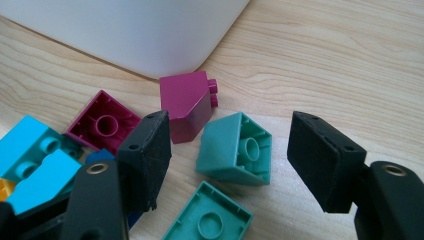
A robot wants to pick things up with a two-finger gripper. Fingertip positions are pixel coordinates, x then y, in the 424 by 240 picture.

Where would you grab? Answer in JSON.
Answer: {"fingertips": [[173, 154], [229, 112]]}

